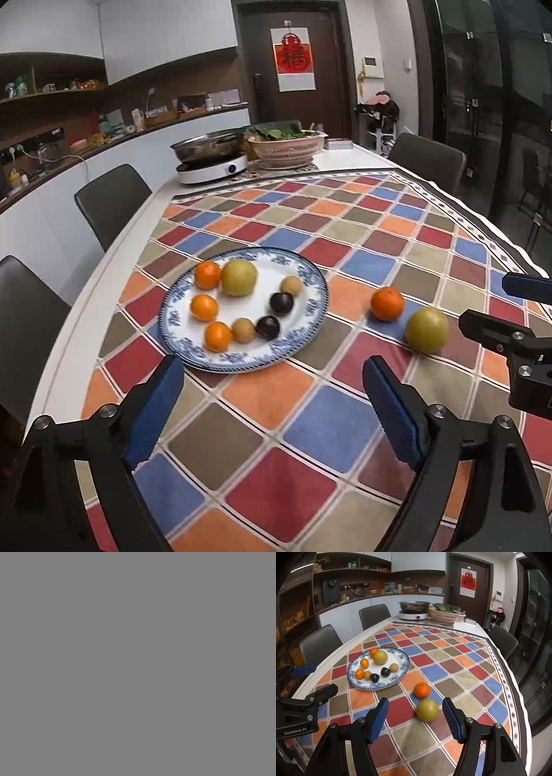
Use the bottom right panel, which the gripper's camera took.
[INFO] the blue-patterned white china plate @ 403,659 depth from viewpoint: 0.36 m.
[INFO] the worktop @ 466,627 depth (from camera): 0.74 m.
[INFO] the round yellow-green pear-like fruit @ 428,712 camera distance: 0.19 m.
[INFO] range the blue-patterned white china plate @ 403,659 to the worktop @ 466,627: 0.65 m.
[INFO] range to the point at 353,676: 0.29 m.
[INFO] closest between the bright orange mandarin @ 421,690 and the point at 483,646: The bright orange mandarin @ 421,690.
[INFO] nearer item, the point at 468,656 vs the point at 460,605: The point at 468,656.
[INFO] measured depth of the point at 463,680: 0.31 m.
